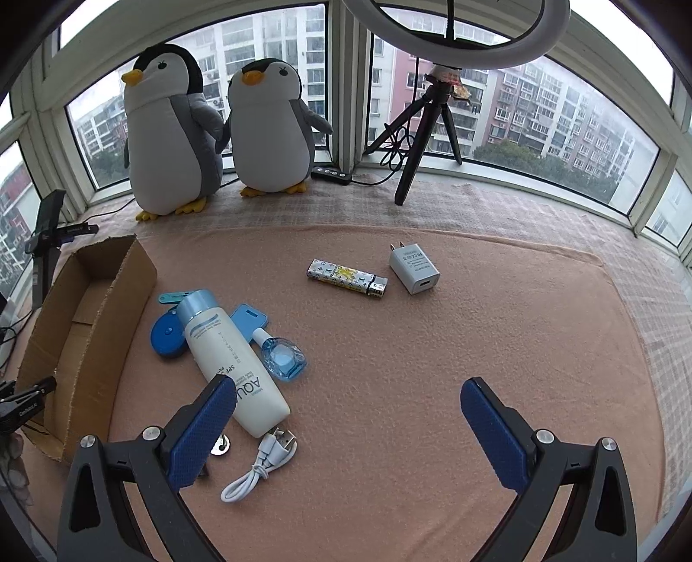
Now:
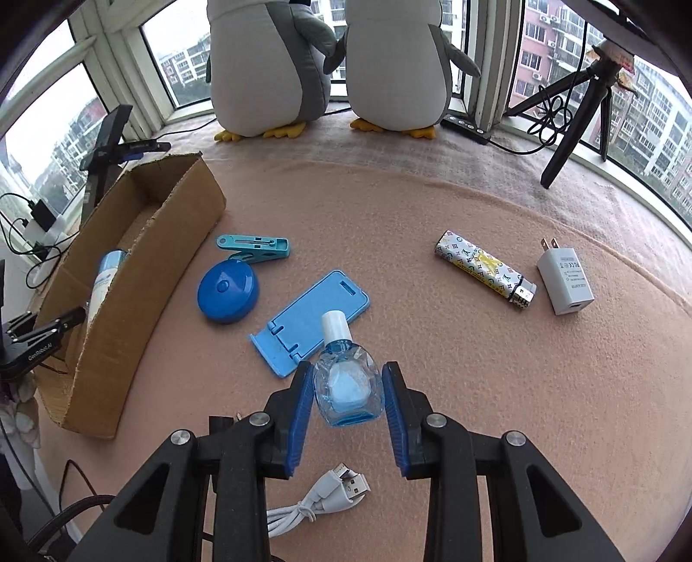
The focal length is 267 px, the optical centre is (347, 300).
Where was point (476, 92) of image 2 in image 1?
[337, 143]
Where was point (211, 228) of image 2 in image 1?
[150, 293]
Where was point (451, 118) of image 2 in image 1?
[318, 169]
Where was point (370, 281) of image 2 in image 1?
[266, 306]
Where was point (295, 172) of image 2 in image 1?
[204, 240]
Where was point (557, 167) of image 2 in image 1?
[406, 185]
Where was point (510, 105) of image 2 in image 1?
[368, 144]
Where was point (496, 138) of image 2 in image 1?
[357, 176]
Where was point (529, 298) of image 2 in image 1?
[382, 289]
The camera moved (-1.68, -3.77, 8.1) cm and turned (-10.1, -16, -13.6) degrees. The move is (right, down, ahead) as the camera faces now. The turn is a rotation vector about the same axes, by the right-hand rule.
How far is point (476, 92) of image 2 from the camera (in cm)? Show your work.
In image 1: (337, 143)
Lens distortion: too large to triangulate
Estimated depth ~ 24.2 cm
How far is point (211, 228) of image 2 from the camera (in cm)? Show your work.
In image 1: (150, 293)
Lens distortion: too large to triangulate
Estimated depth ~ 22.5 cm
